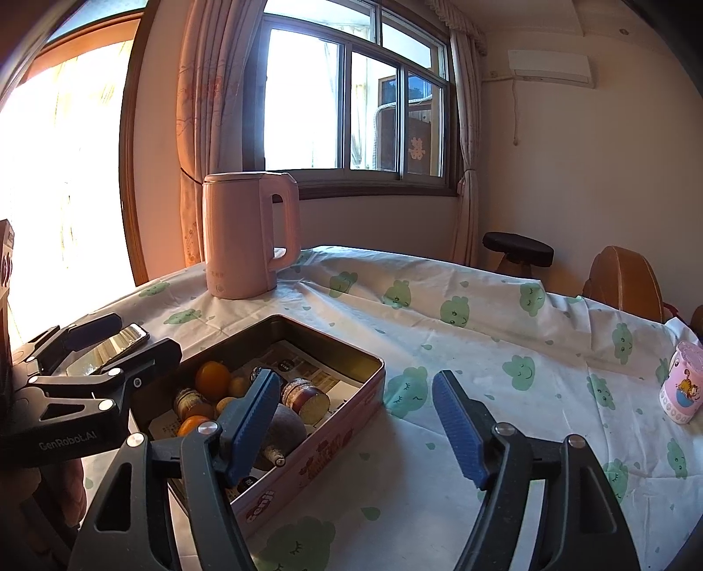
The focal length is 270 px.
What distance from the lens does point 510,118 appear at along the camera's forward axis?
5.616 feet

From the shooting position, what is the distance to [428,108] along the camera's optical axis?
5.753ft

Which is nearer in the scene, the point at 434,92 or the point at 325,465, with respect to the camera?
the point at 325,465

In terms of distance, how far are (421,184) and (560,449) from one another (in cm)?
210.7

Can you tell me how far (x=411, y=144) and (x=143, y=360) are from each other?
209.0 cm

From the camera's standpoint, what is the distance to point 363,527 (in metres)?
0.134

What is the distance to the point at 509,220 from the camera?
2.090m

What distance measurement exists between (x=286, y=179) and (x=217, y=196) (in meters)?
0.117

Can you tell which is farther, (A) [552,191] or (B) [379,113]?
(A) [552,191]

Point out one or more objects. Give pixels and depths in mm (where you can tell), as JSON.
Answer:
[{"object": "small pink cartoon cup", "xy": [683, 382]}, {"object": "dark stool", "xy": [519, 251], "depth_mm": 1672}, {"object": "curtained window", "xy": [352, 101]}]

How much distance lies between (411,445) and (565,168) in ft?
8.256

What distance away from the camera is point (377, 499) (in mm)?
155

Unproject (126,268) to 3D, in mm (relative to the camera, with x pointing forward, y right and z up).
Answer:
(820, -949, 144)

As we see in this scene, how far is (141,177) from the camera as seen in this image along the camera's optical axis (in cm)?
71.4

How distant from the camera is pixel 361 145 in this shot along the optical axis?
1.489m

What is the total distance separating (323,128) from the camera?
1269 mm

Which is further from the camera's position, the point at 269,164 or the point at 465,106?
the point at 465,106

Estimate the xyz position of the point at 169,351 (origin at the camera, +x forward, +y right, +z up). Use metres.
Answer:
(0.124, -0.104, -0.028)
